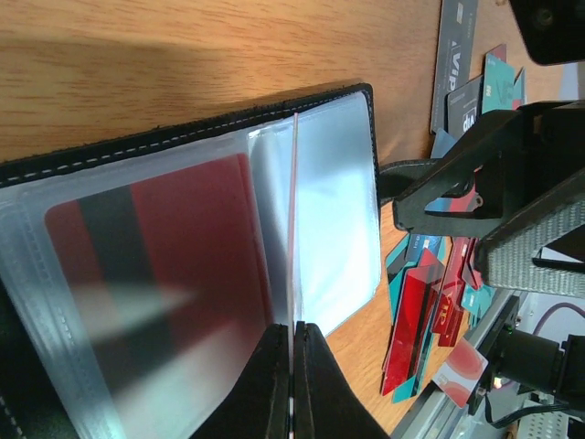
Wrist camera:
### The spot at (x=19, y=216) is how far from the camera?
6.8 cm.

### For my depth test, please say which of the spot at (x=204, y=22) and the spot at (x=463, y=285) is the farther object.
The spot at (x=463, y=285).

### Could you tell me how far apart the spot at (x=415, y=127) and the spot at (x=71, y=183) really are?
18.2 cm.

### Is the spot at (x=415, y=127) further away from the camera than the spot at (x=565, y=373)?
Nope.

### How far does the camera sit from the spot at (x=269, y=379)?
6.4 cm.

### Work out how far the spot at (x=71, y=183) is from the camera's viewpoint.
7.5 cm.

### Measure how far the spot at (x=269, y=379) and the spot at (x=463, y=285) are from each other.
30.3 cm.

